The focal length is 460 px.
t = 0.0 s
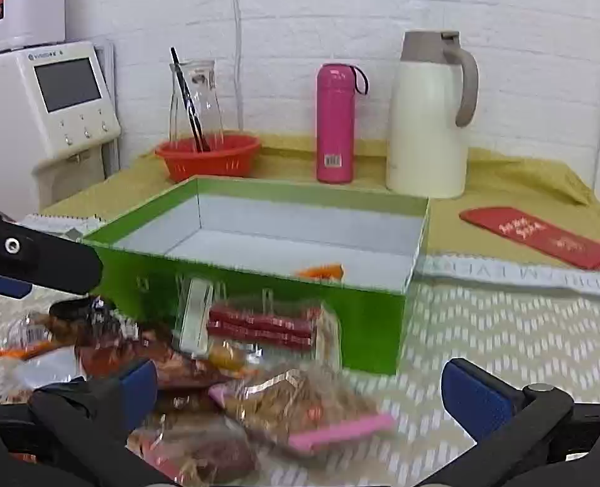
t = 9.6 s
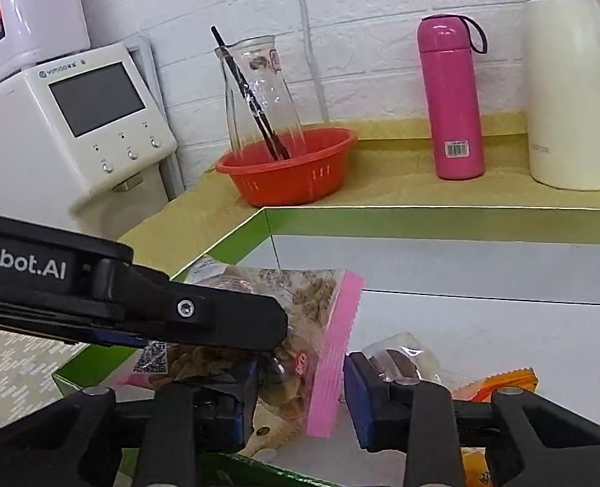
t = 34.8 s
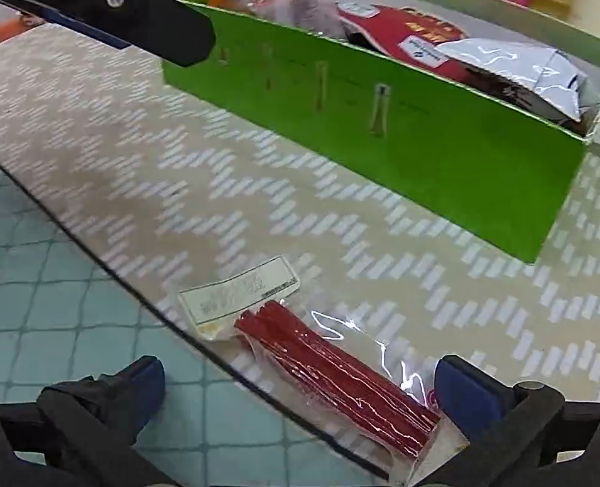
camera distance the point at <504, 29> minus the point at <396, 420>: 7.2 inches.
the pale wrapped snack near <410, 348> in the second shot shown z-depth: 9.3 inches.
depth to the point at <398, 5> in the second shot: 21.9 inches.
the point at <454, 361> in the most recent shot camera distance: 5.1 inches.
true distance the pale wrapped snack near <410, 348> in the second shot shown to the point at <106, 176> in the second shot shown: 22.3 inches.
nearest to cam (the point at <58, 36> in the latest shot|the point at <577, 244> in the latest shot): The point at <577, 244> in the latest shot.
